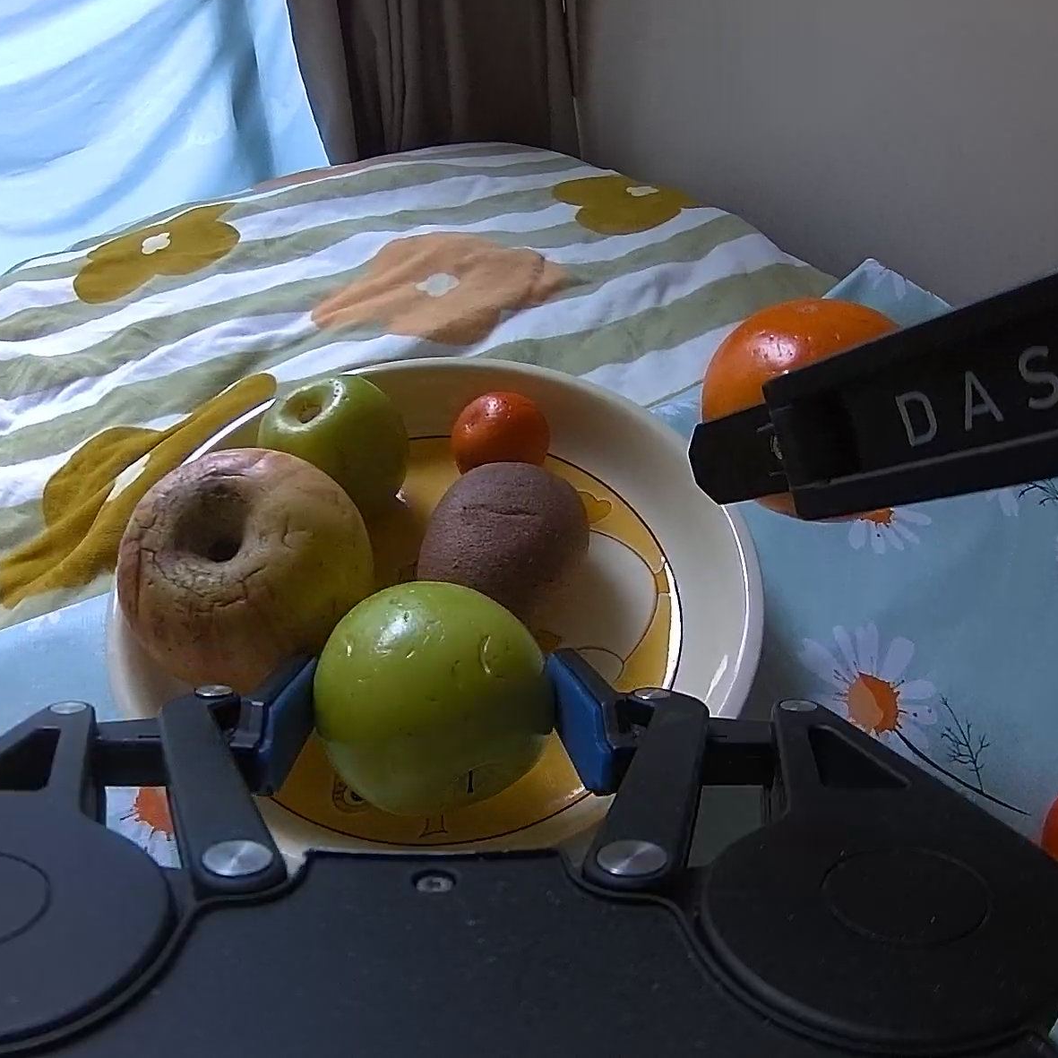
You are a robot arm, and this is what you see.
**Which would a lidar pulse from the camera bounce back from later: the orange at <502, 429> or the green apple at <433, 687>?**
the orange

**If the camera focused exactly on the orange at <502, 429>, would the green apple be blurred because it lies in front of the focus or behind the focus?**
in front of the focus

